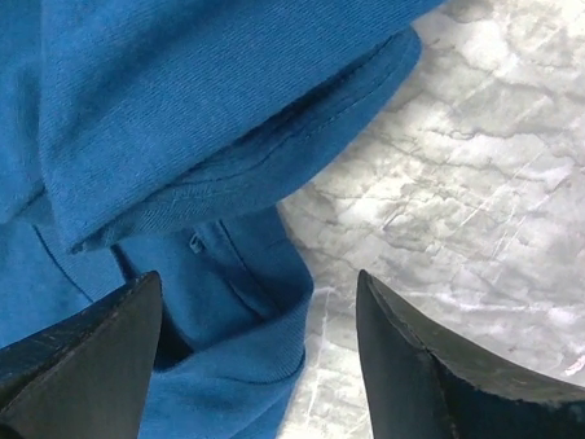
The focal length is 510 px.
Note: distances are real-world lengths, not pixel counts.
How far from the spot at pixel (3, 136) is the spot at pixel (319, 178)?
My estimate is 9 cm.
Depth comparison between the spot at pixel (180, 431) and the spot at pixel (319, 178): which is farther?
The more distant is the spot at pixel (180, 431).
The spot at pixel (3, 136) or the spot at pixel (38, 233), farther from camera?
The spot at pixel (38, 233) is more distant.
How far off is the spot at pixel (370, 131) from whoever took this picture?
It's roughly 15 cm from the lens.
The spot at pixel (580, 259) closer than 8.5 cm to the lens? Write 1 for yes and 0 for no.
0
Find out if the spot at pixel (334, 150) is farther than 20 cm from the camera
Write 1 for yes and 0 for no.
0
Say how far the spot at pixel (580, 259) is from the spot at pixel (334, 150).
approx 8 cm
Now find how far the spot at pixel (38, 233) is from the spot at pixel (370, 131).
Approximately 12 cm.
